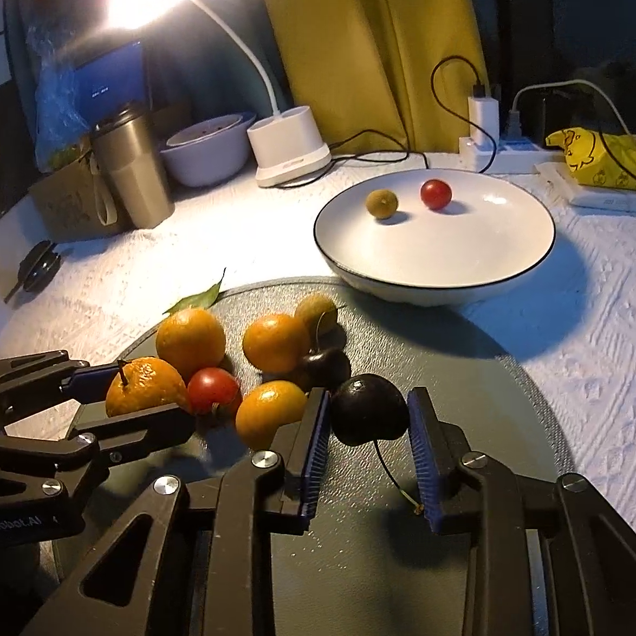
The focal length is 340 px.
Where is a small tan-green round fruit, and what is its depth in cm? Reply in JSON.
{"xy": [316, 310], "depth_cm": 18.6}
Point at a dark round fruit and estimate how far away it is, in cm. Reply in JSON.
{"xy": [367, 408], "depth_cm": 10.9}
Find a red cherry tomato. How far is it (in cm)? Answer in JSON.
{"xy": [214, 389], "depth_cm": 15.4}
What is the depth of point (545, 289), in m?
0.20
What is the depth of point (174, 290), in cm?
26.1
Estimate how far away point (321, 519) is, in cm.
12.4
